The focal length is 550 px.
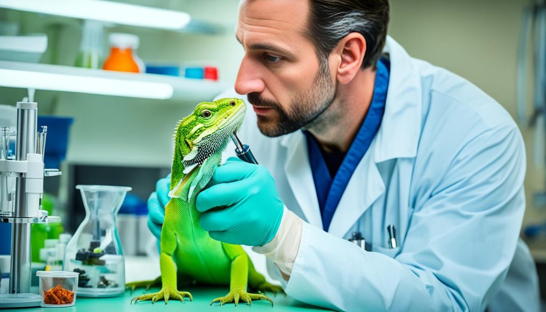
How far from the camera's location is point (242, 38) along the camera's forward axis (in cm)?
159

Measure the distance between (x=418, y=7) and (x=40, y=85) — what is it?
2.38 m

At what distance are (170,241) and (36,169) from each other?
1.03 feet

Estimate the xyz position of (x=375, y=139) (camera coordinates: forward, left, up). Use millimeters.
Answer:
(1725, -318, 51)

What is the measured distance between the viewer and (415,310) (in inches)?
50.0

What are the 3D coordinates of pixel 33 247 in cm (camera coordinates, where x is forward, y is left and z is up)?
(137, 59, -23)

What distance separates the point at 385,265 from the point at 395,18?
257 centimetres

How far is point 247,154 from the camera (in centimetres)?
126

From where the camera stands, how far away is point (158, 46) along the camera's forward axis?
10.3 ft

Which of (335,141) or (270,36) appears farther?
(335,141)

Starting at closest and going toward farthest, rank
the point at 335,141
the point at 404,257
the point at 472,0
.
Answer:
the point at 404,257, the point at 335,141, the point at 472,0

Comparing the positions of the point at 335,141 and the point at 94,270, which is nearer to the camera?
the point at 94,270

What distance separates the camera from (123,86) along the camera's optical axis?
2523mm

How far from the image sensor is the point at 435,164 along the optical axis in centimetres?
158

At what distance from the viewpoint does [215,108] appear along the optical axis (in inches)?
44.3

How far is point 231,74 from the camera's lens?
3271mm

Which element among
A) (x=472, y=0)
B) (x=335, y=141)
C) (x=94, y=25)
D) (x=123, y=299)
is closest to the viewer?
(x=123, y=299)

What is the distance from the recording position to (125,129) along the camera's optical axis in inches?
122

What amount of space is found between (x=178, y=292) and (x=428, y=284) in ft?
1.92

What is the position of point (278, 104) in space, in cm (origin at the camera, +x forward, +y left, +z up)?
(160, -2, 15)

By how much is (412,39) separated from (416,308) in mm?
2594

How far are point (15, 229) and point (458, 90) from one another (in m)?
1.31

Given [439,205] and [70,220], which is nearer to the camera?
[439,205]
